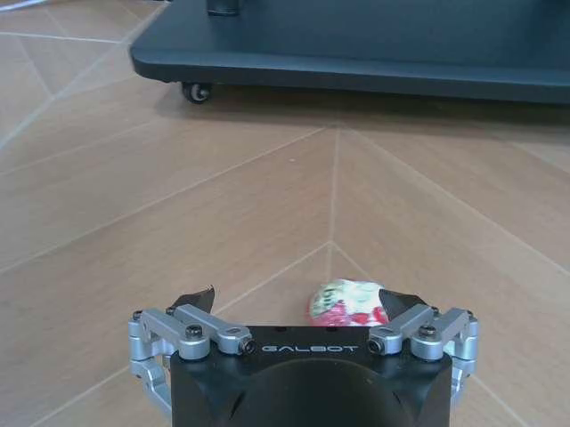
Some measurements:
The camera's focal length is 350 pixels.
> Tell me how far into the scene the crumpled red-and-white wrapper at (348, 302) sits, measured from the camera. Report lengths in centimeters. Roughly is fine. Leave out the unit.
23
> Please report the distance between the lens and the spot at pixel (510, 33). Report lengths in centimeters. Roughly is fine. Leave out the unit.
43
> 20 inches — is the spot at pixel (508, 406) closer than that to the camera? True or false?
True
